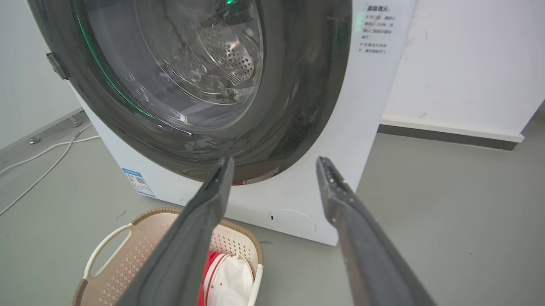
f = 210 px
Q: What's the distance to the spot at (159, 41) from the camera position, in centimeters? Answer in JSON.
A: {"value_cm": 37.9}
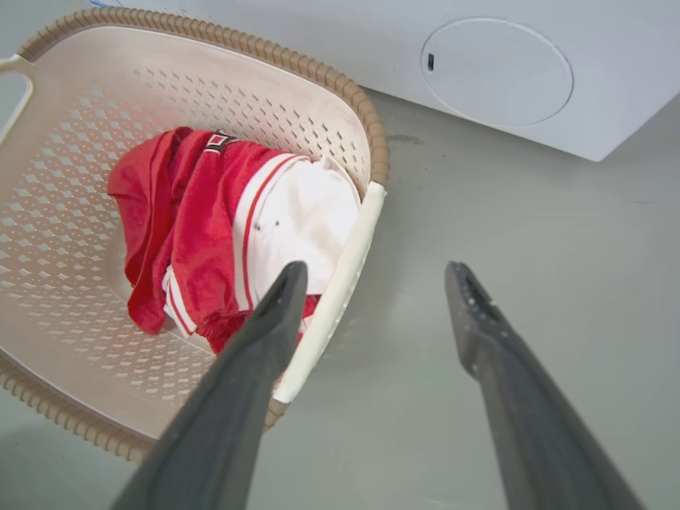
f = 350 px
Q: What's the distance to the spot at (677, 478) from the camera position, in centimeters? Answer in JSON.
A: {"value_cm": 26.6}
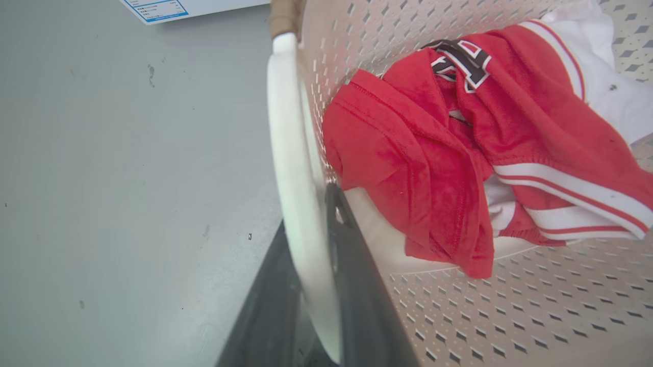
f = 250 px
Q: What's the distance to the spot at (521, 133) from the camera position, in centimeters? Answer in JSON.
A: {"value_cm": 17.4}
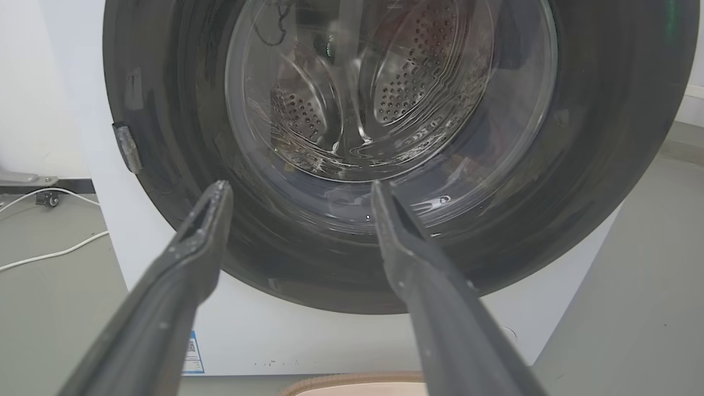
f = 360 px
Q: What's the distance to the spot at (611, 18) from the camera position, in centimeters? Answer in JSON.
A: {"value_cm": 29.4}
